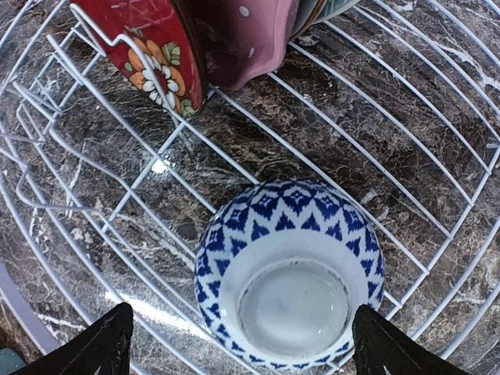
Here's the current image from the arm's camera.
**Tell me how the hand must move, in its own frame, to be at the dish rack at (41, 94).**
22.2 cm left, 8.4 cm up, 18.2 cm forward

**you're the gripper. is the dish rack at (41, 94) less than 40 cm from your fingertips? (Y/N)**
Y

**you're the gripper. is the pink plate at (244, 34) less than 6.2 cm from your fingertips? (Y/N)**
N

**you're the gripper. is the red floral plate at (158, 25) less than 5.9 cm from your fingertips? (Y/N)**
N

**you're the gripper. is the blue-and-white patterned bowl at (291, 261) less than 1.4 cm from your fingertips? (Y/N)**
N

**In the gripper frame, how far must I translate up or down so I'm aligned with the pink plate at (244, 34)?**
10.6 cm up

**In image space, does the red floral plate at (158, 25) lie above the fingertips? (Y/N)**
Y

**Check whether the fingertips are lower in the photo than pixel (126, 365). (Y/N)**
N

